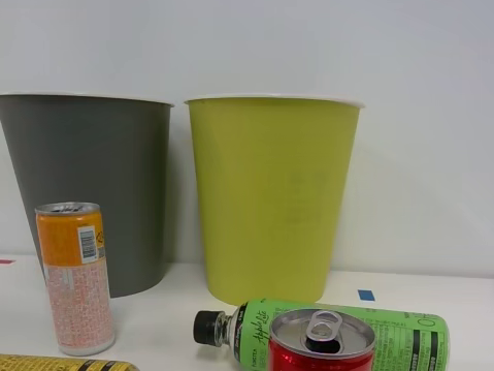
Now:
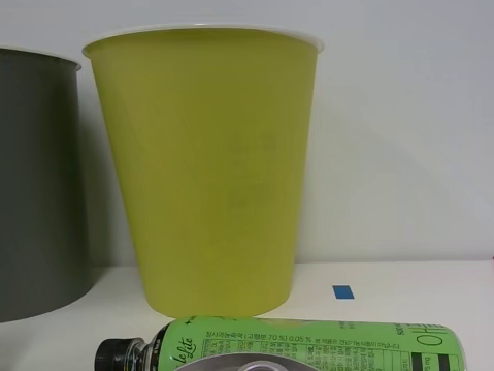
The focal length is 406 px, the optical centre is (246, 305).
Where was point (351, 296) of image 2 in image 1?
[372, 298]
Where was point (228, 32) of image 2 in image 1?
[298, 101]
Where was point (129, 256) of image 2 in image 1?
[190, 255]
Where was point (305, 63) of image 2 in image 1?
[350, 120]
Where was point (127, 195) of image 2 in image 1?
[206, 208]
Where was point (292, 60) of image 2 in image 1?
[341, 119]
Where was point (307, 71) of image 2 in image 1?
[351, 125]
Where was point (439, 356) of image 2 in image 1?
[432, 332]
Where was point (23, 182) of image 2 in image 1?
[129, 194]
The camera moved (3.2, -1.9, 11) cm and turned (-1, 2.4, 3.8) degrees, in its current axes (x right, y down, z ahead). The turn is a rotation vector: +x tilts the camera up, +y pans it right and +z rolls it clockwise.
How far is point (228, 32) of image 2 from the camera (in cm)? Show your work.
Same point in image 1: (298, 101)
Lens distortion: small
With the camera's turn undone = (298, 101) rotated by (1, -2.4, -3.8) degrees = (267, 90)
Parallax in y = 90 - 32 = 58 px
Pixels from centre = 90 - 305 = -215 px
Depth = (focal length * move down - pixels from centre * move ahead) / parallax = (406 * (-1.9) - (-215) * 11) / 58 = (-771.4 - (-2365)) / 58 = 1593.6 / 58 = 27.5 cm
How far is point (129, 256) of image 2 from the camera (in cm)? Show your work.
Same point in image 1: (190, 255)
Lens distortion: small
With the camera's turn undone = (190, 255) rotated by (1, -2.4, -3.8) degrees = (169, 252)
Parallax in x = 169 - 129 = 40 px
Pixels from centre = 169 - 246 = -77 px
Depth = (focal length * move right - pixels from centre * move ahead) / parallax = (406 * 3.2 - (-77) * 11) / 40 = (1299.2 - (-847)) / 40 = 2146.2 / 40 = 53.7 cm
